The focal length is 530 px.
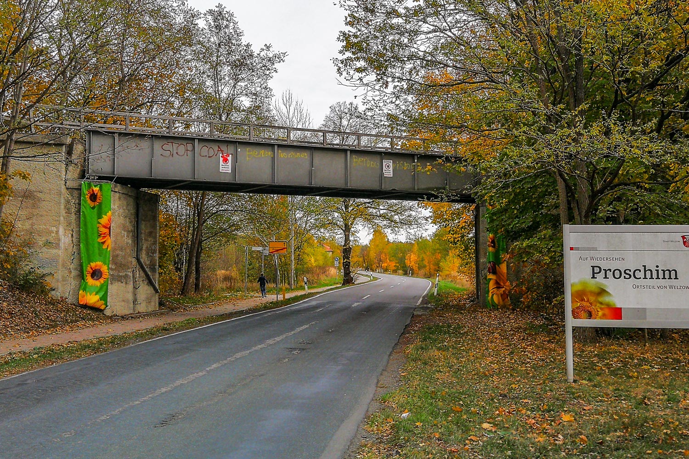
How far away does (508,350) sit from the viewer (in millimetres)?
11641

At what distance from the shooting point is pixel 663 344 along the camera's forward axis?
455 inches

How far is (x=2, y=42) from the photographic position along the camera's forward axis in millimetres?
12312

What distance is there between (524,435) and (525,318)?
1304 centimetres

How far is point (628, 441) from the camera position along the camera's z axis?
5.23 metres

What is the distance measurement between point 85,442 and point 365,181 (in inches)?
695

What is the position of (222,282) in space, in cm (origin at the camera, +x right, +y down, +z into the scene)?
(-939, 404, 4047)

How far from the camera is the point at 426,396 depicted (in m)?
7.61

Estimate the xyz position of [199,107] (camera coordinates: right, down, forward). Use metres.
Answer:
(-8.17, -6.87, 29.72)

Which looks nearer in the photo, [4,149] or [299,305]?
[4,149]

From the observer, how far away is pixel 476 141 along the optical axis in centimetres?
1461

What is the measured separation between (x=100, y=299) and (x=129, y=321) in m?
1.48

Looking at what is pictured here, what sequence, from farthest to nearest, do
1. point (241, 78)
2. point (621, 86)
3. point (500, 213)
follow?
point (241, 78) → point (500, 213) → point (621, 86)

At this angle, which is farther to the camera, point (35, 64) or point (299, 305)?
point (299, 305)

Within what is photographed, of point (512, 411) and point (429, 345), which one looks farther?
point (429, 345)

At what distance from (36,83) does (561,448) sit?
20.8 meters

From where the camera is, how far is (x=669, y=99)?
36.0 feet

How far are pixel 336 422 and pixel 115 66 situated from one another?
20477mm

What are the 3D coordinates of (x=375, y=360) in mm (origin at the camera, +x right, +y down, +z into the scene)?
(655, 2772, 11148)

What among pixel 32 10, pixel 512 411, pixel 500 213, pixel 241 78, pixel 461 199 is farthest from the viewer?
pixel 241 78

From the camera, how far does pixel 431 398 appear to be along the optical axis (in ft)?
24.6

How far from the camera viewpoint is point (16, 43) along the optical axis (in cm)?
1346

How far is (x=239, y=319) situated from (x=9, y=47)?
10.9 metres
